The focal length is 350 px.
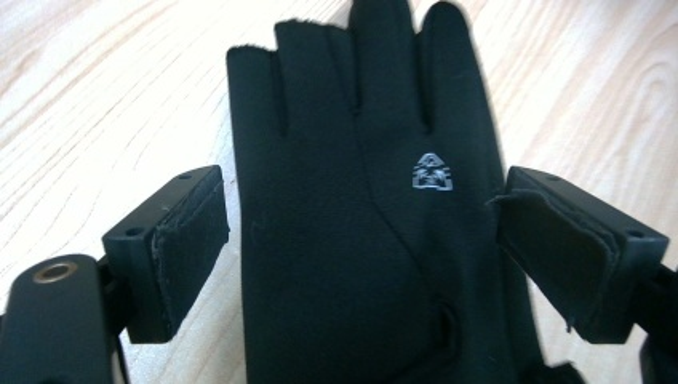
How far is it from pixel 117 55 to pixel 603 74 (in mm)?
238

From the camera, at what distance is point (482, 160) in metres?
0.138

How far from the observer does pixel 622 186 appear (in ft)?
0.517

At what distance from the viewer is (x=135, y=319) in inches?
2.76

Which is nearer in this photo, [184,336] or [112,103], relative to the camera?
[184,336]

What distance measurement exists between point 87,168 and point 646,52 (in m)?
0.281

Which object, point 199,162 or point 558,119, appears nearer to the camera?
point 199,162

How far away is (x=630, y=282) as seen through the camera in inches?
2.54

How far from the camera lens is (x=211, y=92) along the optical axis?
5.94 inches

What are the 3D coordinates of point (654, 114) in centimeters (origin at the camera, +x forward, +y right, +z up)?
(17.5, 16.0, 3.9)

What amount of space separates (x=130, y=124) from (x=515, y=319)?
0.538 feet

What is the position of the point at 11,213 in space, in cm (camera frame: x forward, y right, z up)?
(12.5, -11.9, -0.8)

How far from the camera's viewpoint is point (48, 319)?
5.5cm

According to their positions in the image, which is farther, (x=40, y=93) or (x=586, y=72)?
(x=586, y=72)

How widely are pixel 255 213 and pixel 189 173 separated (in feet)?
0.103

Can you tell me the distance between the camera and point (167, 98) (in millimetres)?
147

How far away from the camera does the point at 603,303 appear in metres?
0.066
